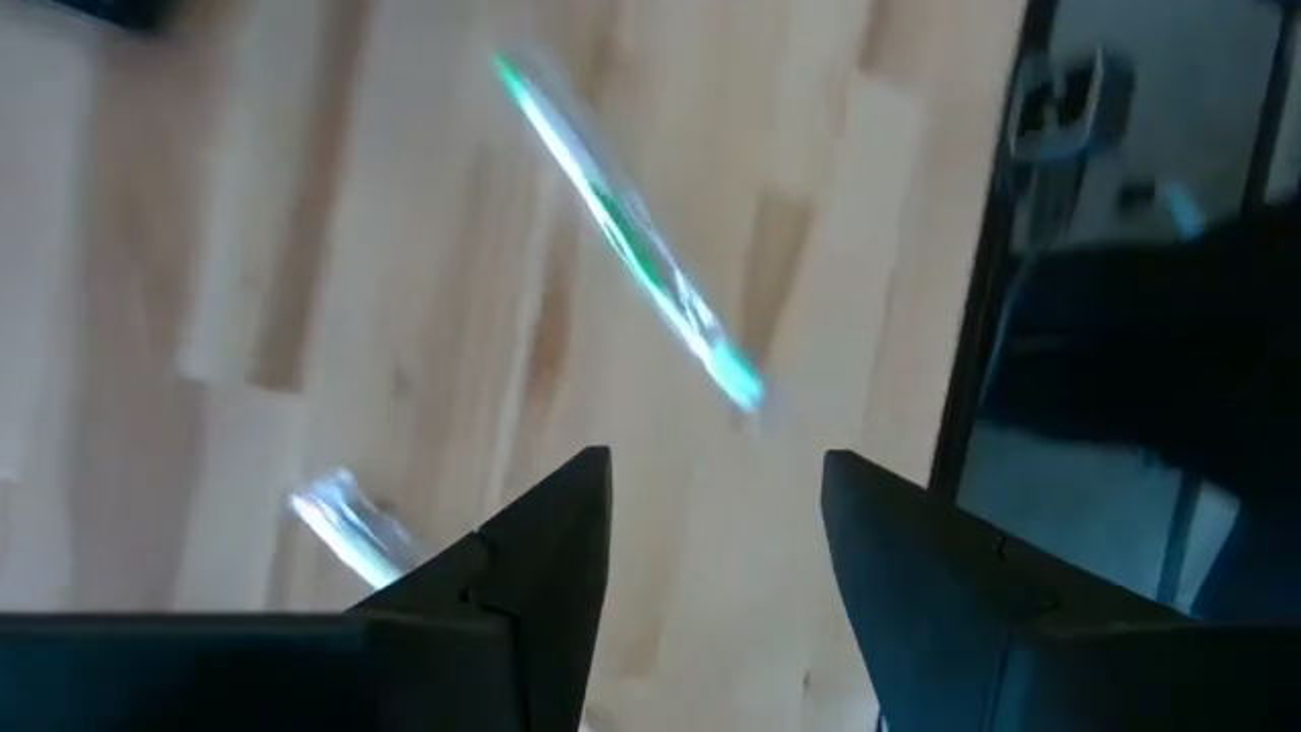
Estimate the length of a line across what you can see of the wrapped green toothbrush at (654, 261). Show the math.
Physical span ≈ 19.3 cm
Edges: (512, 49), (753, 409)
Apparent span = sqrt((753 - 512)^2 + (409 - 49)^2) = 433 px
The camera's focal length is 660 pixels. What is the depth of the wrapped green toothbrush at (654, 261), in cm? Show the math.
Distance from the camera = focal length * physical span / apparent span = 660 * 19.3 / 433 = 29.4 cm
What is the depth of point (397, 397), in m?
0.278
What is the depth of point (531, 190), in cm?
28.6
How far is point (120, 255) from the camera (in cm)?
24.4
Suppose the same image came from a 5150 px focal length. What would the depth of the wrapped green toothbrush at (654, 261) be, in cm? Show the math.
Distance from the camera = focal length * physical span / apparent span = 5150 * 19.3 / 433 = 229.5 cm
